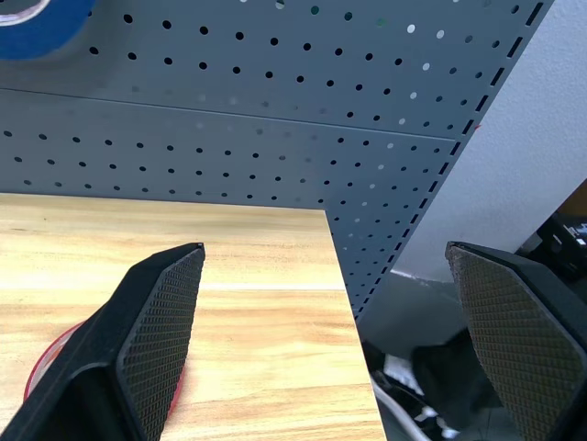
> the depth at the point at [409, 231]? Tell me briefly.
Approximately 47.1 centimeters.
> Depth comparison between the point at [215, 47] and the point at [90, 226]: which is farther? Tell me briefly.
Looks like the point at [90, 226].
> Tell me the distance between the camera and the point at [333, 58]. Tell me briefly.
Maybe 28.2 centimeters.
> Seen from the camera, which is farther off, the point at [345, 93] or the point at [267, 34]? Tell me briefly.
the point at [345, 93]
> Depth to the point at [421, 25], please. Tell me briefly.
I'd say 27.1 centimeters.
> Tell me how far it is between the point at [90, 226] and the point at [409, 231]. Tell me briefly.
36.9 centimeters or so.
